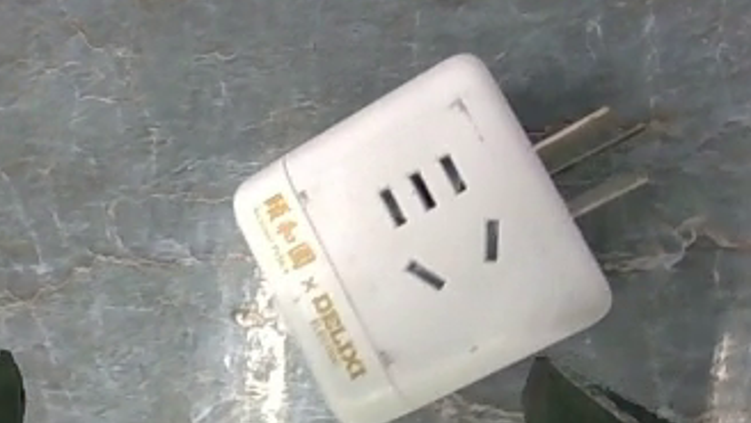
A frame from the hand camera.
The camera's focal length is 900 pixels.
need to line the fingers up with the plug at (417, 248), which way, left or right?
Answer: right
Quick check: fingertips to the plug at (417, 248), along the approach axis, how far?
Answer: 1.1 inches
